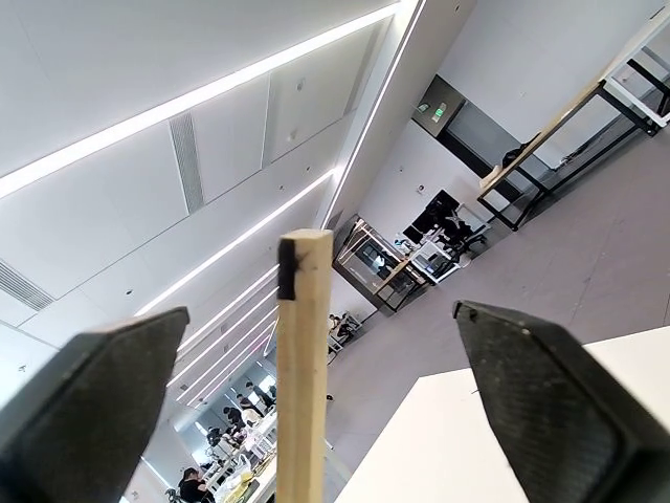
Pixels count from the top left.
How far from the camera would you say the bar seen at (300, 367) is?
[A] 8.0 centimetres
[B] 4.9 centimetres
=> A
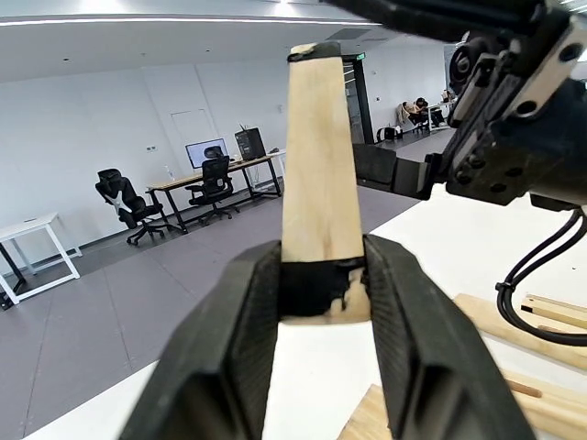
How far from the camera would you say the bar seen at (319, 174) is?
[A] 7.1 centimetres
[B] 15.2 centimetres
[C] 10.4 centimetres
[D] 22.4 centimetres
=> C
